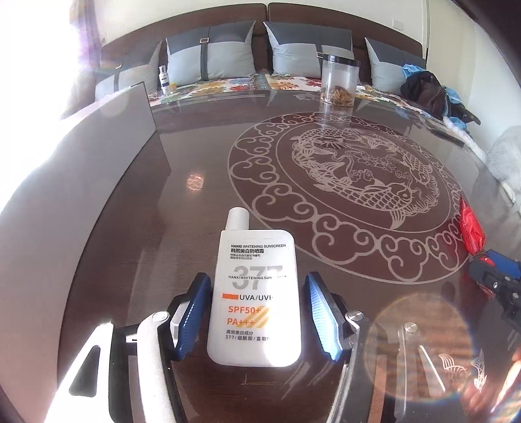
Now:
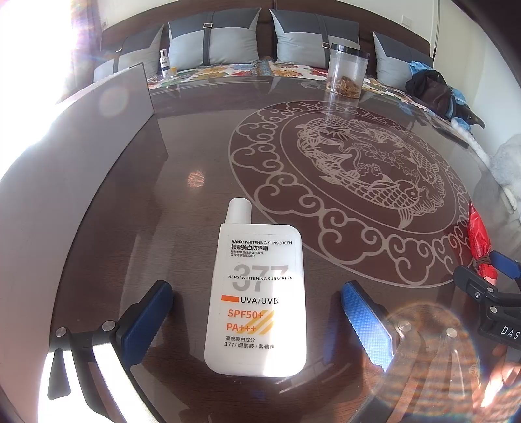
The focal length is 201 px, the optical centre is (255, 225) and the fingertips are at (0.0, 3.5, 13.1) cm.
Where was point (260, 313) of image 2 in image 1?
[257, 309]
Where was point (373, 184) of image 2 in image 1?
[365, 189]
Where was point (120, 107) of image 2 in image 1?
[123, 124]
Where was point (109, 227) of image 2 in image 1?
[117, 238]
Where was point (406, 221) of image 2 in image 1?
[399, 221]
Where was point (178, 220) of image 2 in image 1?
[182, 229]
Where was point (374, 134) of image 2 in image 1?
[367, 141]
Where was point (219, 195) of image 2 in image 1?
[220, 206]
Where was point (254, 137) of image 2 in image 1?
[251, 150]
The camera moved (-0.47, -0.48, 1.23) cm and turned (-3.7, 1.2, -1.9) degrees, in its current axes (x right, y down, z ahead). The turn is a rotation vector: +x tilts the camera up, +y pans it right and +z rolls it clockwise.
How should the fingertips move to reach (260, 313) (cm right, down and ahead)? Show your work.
Match in image 1: (257, 309)
Lens distortion: small
Without the rotation = (257, 309) rotated by (3.7, -1.2, 1.9) degrees = (250, 294)
Shift in y = 294 - 313 = -19 px
Pixels from centre = 294 - 225 = 69 px
Depth = (focal length * move down - pixels from centre * move ahead) / shift = (201 * (-0.48) - 69 * 1.23) / (-19) = (-96.48 - 84.87) / (-19) = -181.35 / (-19) = 9.5 cm
Right of the camera ≈ 0.3 cm
Down from the camera ≈ 4.5 cm
From the fingertips = (right, down, depth) - fingertips = (0.3, 4.5, 9.5) - (0.0, 3.5, 13.1) = (0.3, 1.0, -3.6) cm
Would the fingertips close on that exact spot? maybe
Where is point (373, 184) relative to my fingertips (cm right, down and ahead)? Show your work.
Match in image 1: (365, 189)
Lens distortion: too large to triangulate
Estimated depth ≈ 16.8 cm
Right of the camera ≈ 11.6 cm
Down from the camera ≈ -4.0 cm
From the fingertips = (right, down, depth) - fingertips = (11.6, -4.0, 16.8) - (0.0, 3.5, 13.1) = (11.6, -7.5, 3.7) cm
Would the fingertips close on that exact spot? no
